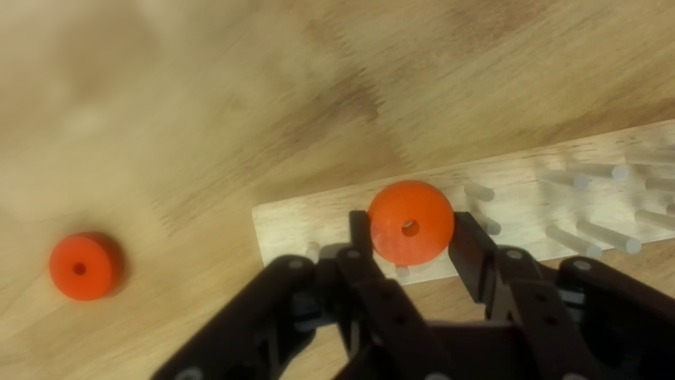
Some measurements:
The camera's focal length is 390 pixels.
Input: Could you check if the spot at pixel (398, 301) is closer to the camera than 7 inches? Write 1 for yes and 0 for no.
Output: 1
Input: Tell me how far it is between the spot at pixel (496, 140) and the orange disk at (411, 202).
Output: 2.6 inches.
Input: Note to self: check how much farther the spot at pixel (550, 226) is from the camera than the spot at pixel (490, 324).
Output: 3.7 inches.
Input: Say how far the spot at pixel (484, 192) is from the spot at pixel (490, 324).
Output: 3.8 inches.
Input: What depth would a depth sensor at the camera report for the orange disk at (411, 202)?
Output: 6.2 inches.
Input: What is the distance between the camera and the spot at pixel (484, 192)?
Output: 7.2 inches.
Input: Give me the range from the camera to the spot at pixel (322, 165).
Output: 7.9 inches.
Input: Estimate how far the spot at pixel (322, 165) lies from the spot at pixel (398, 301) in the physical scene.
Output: 4.5 inches.
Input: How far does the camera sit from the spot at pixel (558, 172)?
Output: 7.3 inches.
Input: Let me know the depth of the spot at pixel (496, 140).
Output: 7.6 inches.
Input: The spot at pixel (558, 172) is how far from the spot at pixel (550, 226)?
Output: 1.1 inches.
